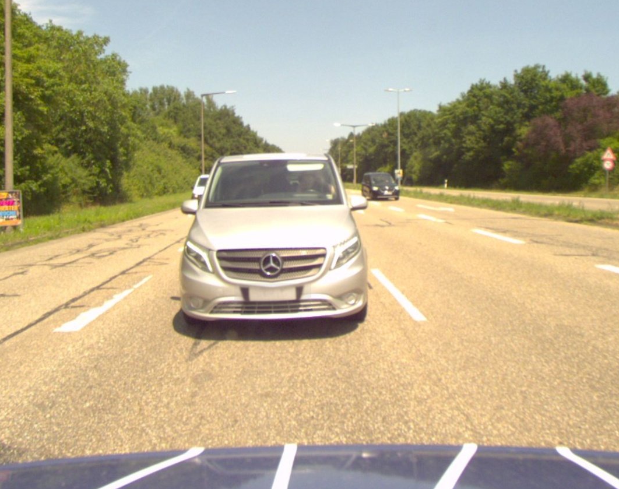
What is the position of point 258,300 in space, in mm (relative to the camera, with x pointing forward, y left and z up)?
(4808, 463, -476)

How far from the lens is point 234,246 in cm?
502

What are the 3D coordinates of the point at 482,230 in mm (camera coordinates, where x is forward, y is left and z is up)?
(15521, -4941, 474)

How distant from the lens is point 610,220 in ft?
49.2

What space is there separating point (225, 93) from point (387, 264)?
122 feet

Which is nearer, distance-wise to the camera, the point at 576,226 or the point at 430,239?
the point at 430,239

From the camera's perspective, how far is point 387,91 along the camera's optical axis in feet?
143

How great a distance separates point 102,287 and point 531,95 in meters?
57.1

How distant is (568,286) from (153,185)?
4206 cm

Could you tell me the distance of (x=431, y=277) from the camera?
28.7 feet

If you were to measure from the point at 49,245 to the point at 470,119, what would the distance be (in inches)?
2315

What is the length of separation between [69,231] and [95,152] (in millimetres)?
17617

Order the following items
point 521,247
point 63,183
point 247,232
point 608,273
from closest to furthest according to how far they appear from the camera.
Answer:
point 247,232, point 608,273, point 521,247, point 63,183

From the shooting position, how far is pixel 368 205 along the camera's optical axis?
28.8 metres

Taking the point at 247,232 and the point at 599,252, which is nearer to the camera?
the point at 247,232

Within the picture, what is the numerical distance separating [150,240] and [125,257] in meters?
3.23

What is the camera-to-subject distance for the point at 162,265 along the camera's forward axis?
403 inches

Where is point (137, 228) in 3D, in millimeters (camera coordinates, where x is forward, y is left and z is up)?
(18311, 6032, 624)

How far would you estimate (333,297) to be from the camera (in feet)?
16.2

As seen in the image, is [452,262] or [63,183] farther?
[63,183]

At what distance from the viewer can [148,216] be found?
2327 centimetres

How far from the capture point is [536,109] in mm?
55226

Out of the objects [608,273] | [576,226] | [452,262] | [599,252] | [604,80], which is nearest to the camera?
[608,273]
